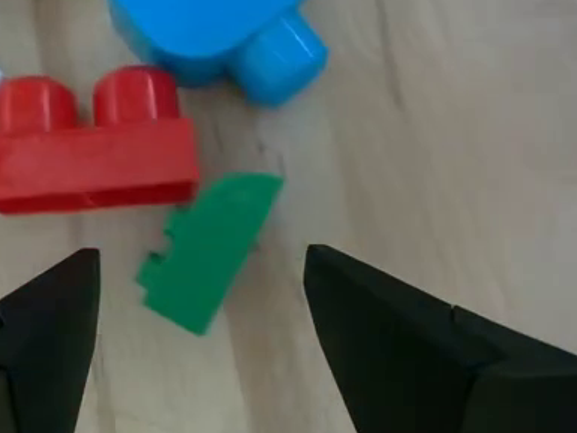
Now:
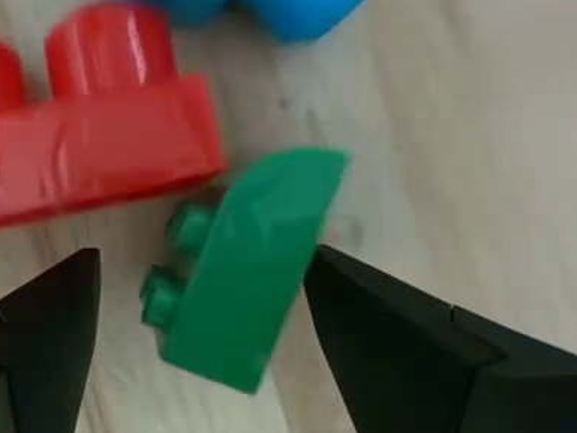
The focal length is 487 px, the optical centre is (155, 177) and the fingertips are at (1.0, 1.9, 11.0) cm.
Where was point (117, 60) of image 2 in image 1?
[138, 103]
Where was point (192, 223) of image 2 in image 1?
[174, 218]
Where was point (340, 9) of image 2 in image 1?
[294, 85]
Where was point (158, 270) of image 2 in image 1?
[152, 252]
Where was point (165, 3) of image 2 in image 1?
[173, 70]
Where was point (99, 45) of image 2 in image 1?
[127, 93]
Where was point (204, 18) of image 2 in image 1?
[201, 83]
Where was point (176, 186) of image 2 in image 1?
[166, 189]
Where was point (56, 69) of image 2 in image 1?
[98, 106]
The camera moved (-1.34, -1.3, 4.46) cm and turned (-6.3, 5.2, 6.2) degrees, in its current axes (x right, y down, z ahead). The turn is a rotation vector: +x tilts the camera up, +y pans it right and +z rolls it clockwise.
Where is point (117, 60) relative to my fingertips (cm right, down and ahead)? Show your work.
Match in image 1: (138, 103)
Lens distortion: small
Without the rotation = (138, 103) rotated by (6.3, -5.2, -6.2) degrees = (81, 51)
Parallax in x = 81 − 117 = -36 px
Pixels from centre = 81 − 155 = -74 px
Depth = (focal length × move right − pixels from centre × move ahead) / parallax = (487 × (-1.34) − (-74) × 4.46) / (-36) = (-652.58 − (-330.04)) / (-36) = -322.54 / (-36) = 9.0 cm
Right of the camera = (x − centre x) × depth / focal length = (117 − 155) × 9.0 / 487 = -0.7 cm
Down from the camera = (y − centre y) × depth / focal length = (60 − 177) × 9.0 / 487 = -2.2 cm
From the fingertips = (right, down, depth) − fingertips = (-0.7, -2.2, 9.0) − (1.0, 1.9, 11.0) = (-1.7, -4.1, -2.0) cm
Between the fingers? no
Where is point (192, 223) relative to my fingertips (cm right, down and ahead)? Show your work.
Match in image 1: (174, 218)
Lens distortion: small
Without the rotation = (174, 218) rotated by (6.3, -5.2, -6.2) degrees = (131, 165)
Parallax in x = 131 − 192 = -61 px
Pixels from centre = 131 − 155 = -24 px
Depth = (focal length × move right − pixels from centre × move ahead) / parallax = (487 × (-1.34) − (-24) × 4.46) / (-61) = (-652.58 − (-107.04)) / (-61) = -545.54 / (-61) = 8.9 cm
Right of the camera = (x − centre x) × depth / focal length = (192 − 155) × 8.9 / 487 = 0.7 cm
Down from the camera = (y − centre y) × depth / focal length = (223 − 177) × 8.9 / 487 = 0.8 cm
From the fingertips = (right, down, depth) − fingertips = (0.7, 0.8, 8.9) − (1.0, 1.9, 11.0) = (-0.3, -1.1, -2.1) cm
Between the fingers? maybe
